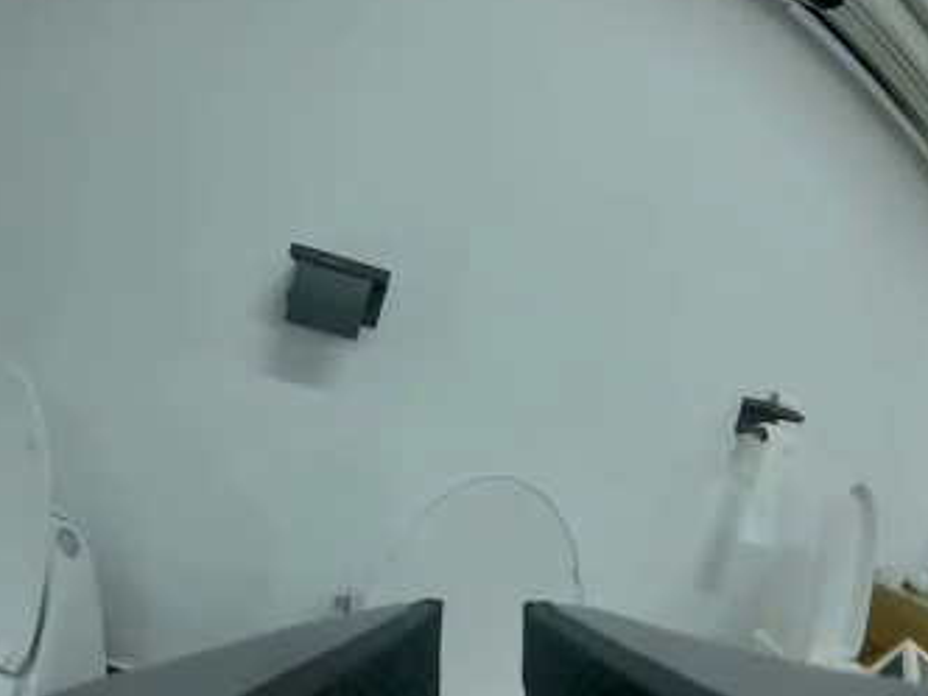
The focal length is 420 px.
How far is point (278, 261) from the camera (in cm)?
73.8
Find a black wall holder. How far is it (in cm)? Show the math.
Pixel: (336, 294)
Edge pixels: (320, 331), (341, 259)
Size in the image = √((341 − 320)² + (331 − 259)²) = 75 px
Real size ≈ 12.8 cm
Distance from the camera = focal length × real size / size in the image = 420 × 12.8 / 75 = 71.7 cm
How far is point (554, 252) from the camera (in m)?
0.867
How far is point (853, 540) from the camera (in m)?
0.971
